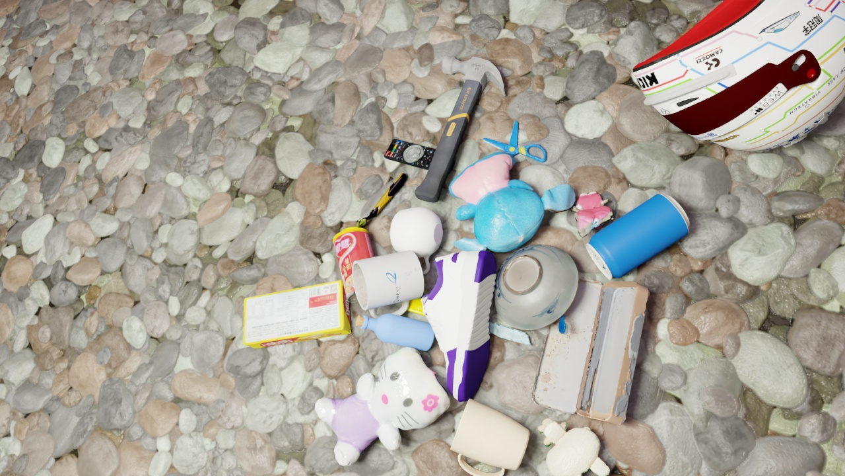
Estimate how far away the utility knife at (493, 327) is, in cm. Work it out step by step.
Edges: (408, 303), (529, 338)
Physical size parallel to the image plane ~ 21.4 cm
Apparent size = sqrt((529 - 408)**2 + (338 - 303)**2) = 126 px
Focal length ~ 610 px
Distance = focal length * physical size / apparent size = 610 * 21.4 / 126 = 103.6 cm
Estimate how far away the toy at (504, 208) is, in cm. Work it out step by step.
Edges: (450, 192), (574, 192)
Physical size parallel to the image plane ~ 21.4 cm
Apparent size = 574 - 450 = 124 px
Distance = focal length * physical size / apparent size = 610 * 21.4 / 124 = 105.3 cm
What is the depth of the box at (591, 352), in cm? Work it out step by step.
Edges: (610, 281), (583, 416)
Physical size parallel to the image plane ~ 21.4 cm
Apparent size = sqrt((610 - 583)**2 + (416 - 281)**2) = 138 px
Distance = focal length * physical size / apparent size = 610 * 21.4 / 138 = 94.6 cm
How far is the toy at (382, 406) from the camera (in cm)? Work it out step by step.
Edges: (334, 457), (444, 388)
Physical size parallel to the image plane ~ 21.0 cm
Apparent size = sqrt((444 - 334)**2 + (457 - 388)**2) = 130 px
Distance = focal length * physical size / apparent size = 610 * 21.0 / 130 = 98.5 cm
